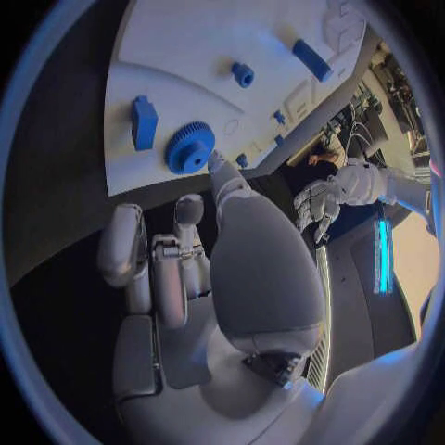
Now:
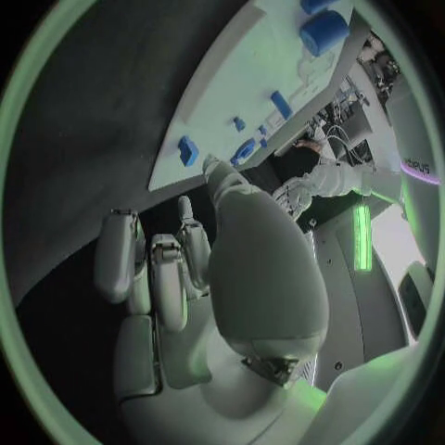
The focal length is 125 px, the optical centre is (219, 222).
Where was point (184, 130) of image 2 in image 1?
[135, 89]
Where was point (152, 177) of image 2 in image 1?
[107, 177]
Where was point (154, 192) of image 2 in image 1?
[124, 199]
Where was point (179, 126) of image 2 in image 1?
[123, 81]
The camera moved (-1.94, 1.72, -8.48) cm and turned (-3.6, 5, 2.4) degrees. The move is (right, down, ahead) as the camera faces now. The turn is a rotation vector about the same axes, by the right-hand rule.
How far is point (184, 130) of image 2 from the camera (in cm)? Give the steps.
Same point in image 1: (135, 89)
Lens distortion: too large to triangulate
Depth ≈ 12.7 cm
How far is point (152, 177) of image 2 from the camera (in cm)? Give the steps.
Same point in image 1: (107, 177)
Lens distortion: too large to triangulate
Depth ≈ 16.1 cm
